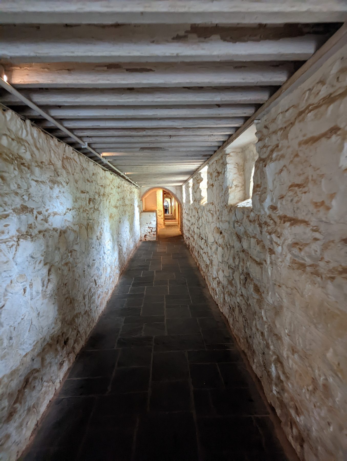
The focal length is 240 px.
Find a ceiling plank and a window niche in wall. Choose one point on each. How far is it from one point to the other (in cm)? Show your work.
Ceiling plank: pixel (145, 76), depth ≈ 143.4 cm
Window niche in wall: pixel (241, 175), depth ≈ 256.9 cm
Offset in the image plane ≈ 93.3 cm
Depth offset = 256.9 − 143.4 = 113.5 cm
Distance = √(offset in the image plane² + depth offset²) = √(93.3² + 113.5²) = 146.9 cm
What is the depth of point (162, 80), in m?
1.445
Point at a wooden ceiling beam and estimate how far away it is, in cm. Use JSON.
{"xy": [142, 111], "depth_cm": 179.9}
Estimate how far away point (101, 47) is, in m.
1.235
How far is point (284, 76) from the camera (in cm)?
144.5
